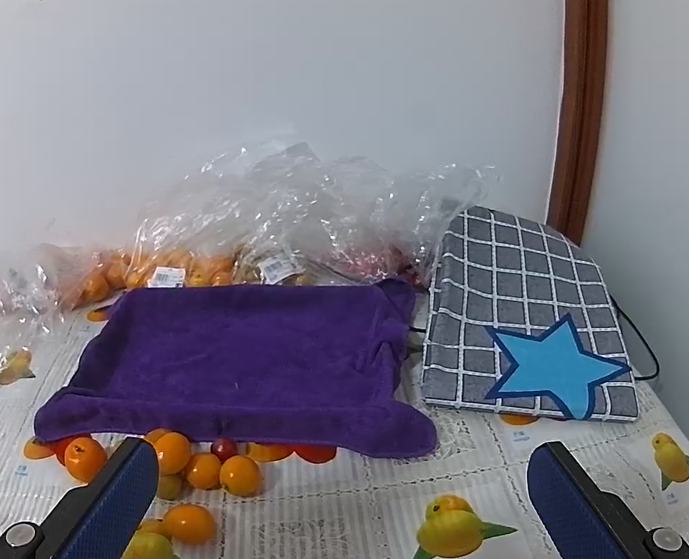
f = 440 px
Which is farther out, point (476, 550) or point (491, 435)? point (491, 435)
Which is farther out, point (547, 282) or point (408, 74)? point (408, 74)
Which is farther out, point (539, 301) or point (358, 231)? point (358, 231)
Guess how far point (430, 7) is from the lens. (in centimetres) Digits only. 55.8
distance from point (547, 282) to point (491, 435), in centimetres? Digits only. 23.7
In the actual world, point (430, 7) is how far from point (358, 231), in centimetres? Digits only. 36.3
